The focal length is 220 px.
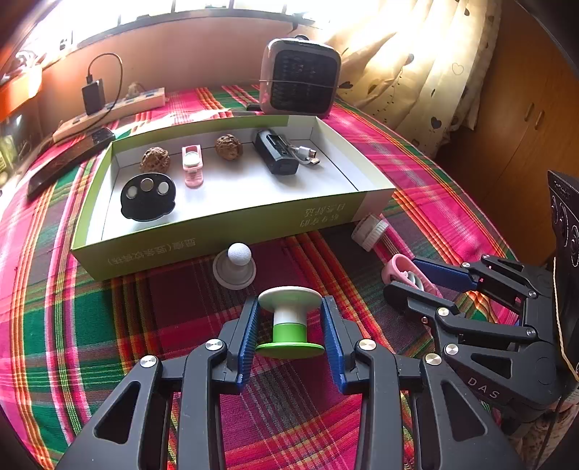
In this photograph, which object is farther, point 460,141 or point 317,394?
point 460,141

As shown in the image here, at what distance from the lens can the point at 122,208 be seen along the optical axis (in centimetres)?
13.1

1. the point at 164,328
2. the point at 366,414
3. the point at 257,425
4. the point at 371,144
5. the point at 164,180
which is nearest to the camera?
the point at 366,414

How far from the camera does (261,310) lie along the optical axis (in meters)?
0.126

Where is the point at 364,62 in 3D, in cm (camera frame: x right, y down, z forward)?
(19.1, -46.6, 40.1)

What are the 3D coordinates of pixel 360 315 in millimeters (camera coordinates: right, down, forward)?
(46, 46, 134)

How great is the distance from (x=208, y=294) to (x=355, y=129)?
1.158ft

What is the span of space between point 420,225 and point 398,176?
87mm

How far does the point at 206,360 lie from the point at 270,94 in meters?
0.323

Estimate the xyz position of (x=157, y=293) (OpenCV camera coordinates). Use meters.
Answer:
(-0.082, 0.029, 0.119)

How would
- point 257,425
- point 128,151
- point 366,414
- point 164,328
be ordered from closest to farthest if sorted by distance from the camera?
point 366,414, point 257,425, point 164,328, point 128,151

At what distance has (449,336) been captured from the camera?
0.289 feet

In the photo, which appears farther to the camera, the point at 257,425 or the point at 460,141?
the point at 460,141

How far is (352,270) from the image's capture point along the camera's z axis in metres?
0.155

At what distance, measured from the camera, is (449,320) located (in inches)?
3.68

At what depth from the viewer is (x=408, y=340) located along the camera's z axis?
0.128m

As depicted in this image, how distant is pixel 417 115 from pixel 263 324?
89.7cm

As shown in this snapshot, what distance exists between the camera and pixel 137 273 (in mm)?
123

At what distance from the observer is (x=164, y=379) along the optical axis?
61mm

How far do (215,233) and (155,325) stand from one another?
0.066 metres

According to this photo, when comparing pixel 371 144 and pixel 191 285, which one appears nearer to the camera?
pixel 191 285

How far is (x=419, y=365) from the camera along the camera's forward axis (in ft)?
0.216

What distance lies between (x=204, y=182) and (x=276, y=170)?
0.218 feet
